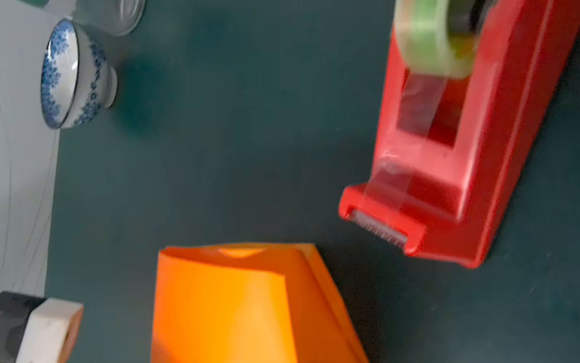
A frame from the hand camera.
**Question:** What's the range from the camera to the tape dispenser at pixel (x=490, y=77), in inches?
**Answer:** approx. 5.8 in

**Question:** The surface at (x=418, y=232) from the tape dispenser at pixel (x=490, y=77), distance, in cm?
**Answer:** approx. 6.0 cm

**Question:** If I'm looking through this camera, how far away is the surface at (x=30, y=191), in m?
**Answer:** approx. 0.664 m

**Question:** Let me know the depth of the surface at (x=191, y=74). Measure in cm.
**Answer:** approx. 41.0 cm

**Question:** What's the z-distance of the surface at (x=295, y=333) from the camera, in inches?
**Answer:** approx. 7.1 in

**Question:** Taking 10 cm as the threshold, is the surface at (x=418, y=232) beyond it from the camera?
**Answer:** yes

